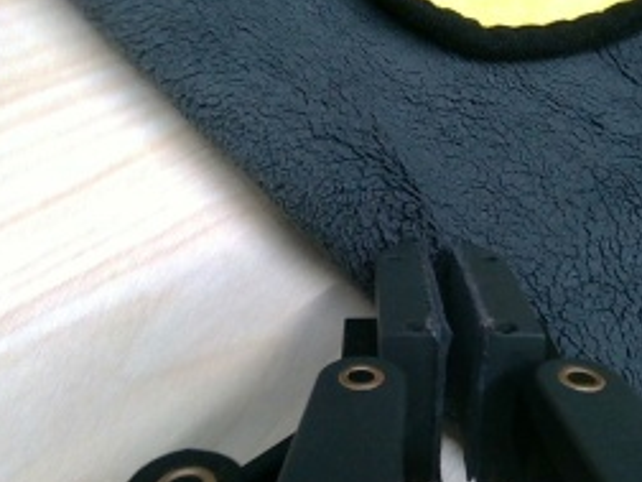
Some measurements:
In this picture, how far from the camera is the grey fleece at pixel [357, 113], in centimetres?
12.3 cm
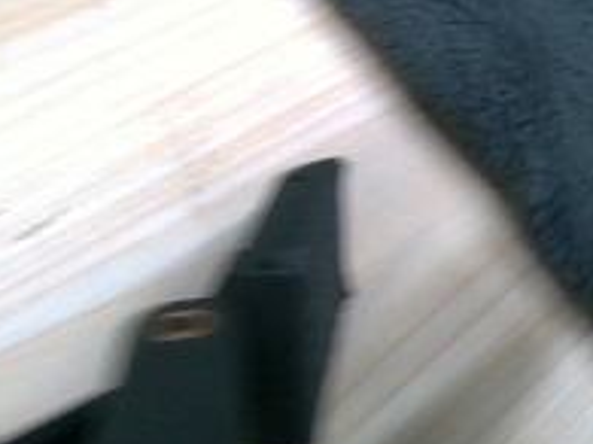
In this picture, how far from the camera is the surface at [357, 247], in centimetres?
12.3 cm
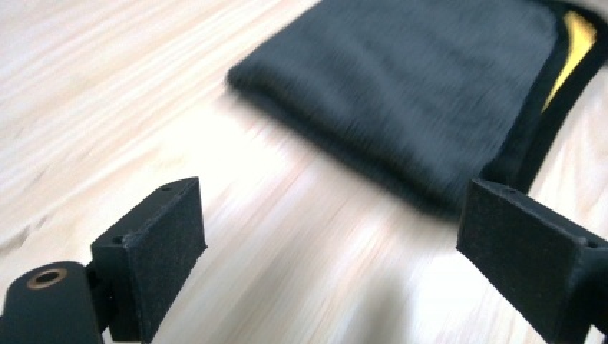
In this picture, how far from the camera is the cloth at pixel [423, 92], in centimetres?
17.5 cm
